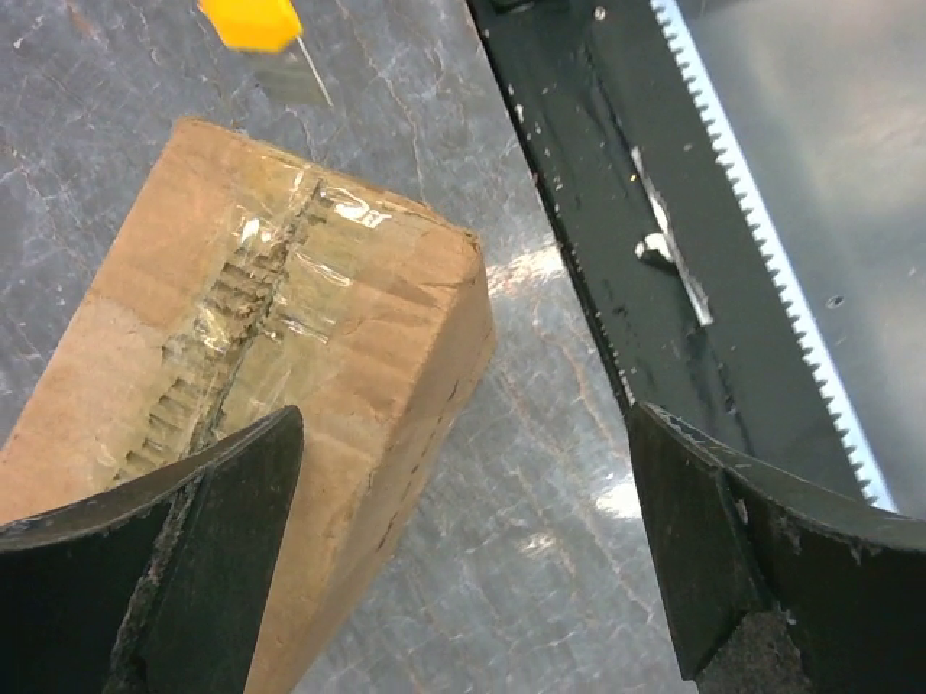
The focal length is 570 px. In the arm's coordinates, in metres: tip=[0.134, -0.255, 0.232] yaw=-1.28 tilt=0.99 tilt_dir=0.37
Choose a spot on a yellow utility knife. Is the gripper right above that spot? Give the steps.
Yellow utility knife: pixel (262, 29)
Spot straight below the gripper: (509, 412)
Error right in the picture ≈ -0.056 m
Error up in the picture ≈ 0.110 m
Picture right, in the arm's axes = (cos(yaw), sin(yaw)) = (cos(-1.28), sin(-1.28)) = (0.287, -0.958)
Picture up, in the arm's axes = (-sin(yaw), cos(yaw)) = (0.958, 0.287)
Move = error right * picture right + error up * picture up = -0.056 * (0.287, -0.958) + 0.110 * (0.958, 0.287) = (0.089, 0.085) m
Target = tip + move = (0.134, -0.255) + (0.089, 0.085) = (0.223, -0.170) m
Length of the move = sqrt(0.089^2 + 0.085^2) = 0.123 m
Lined up (within 0.02 m)? 0.123 >= 0.02, so no
